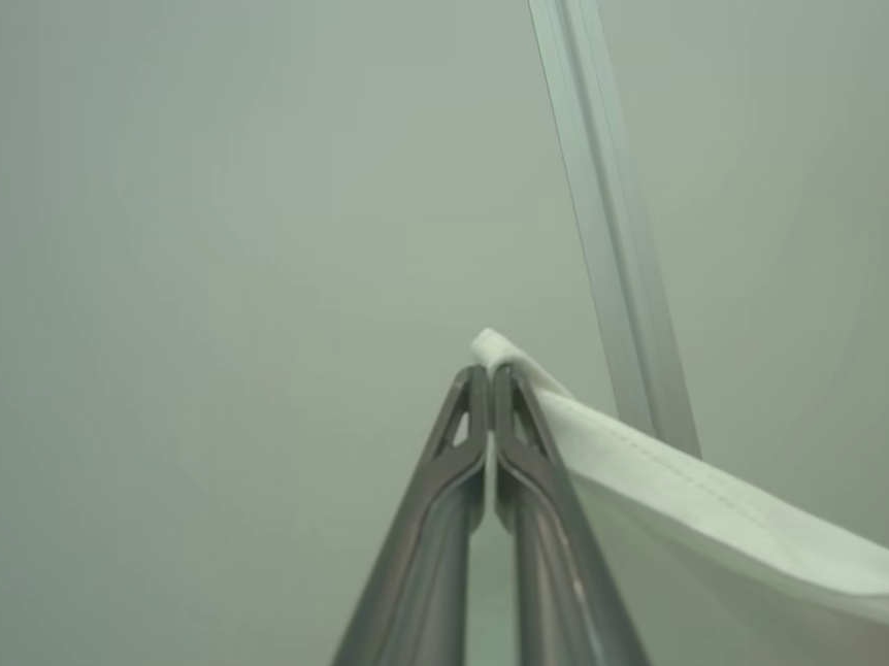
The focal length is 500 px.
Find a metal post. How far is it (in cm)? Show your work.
Pixel: (613, 227)
Edges: (580, 235), (648, 220)
Apparent span = sqrt((648 - 580)^2 + (235 - 220)^2) = 70 px
Real span ≈ 6.5 cm
Distance from the camera = focal length * real span / apparent span = 500 * 6.5 / 70 = 46.4 cm
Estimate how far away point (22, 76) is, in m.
0.355
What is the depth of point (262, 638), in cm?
35.8
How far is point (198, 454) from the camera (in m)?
0.358
